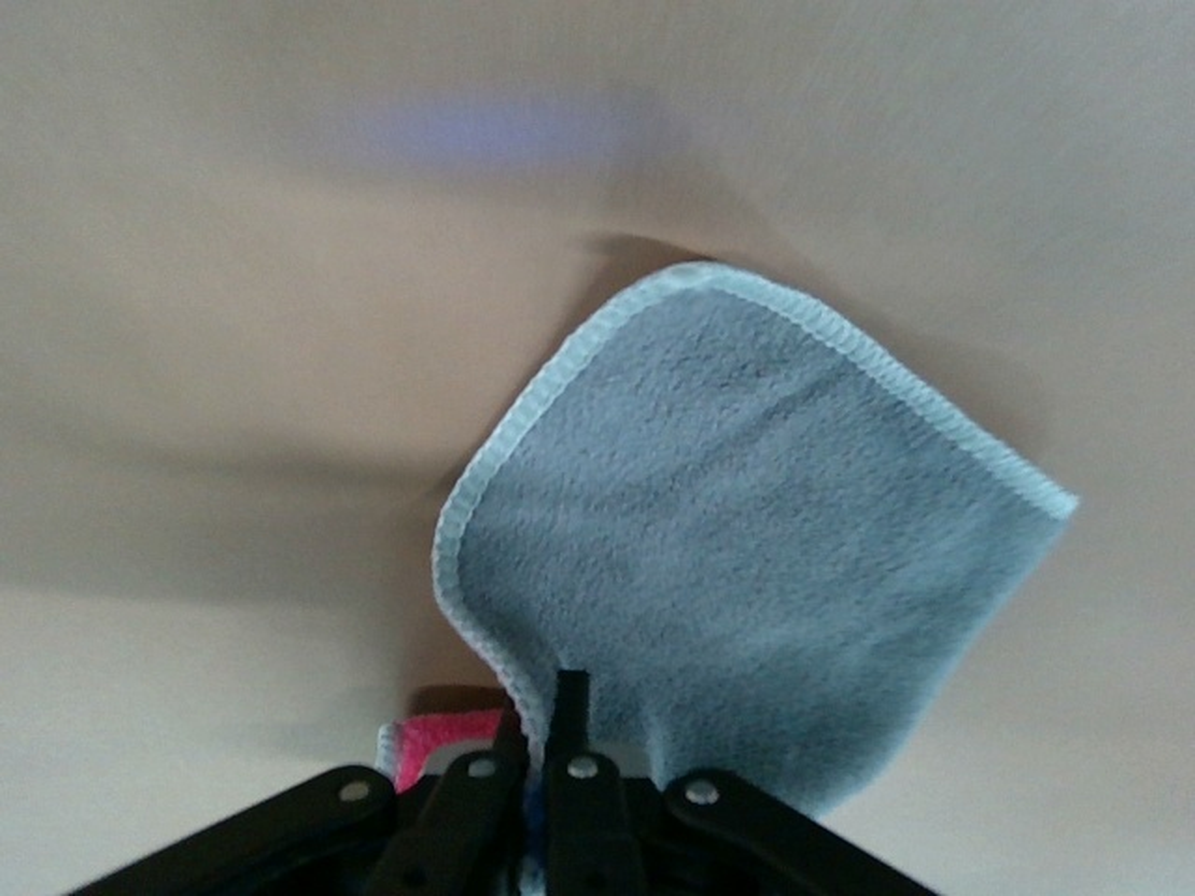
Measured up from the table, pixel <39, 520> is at 0.0 centimetres.
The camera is 12.2 centimetres above the table.
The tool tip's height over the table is 2.9 centimetres.
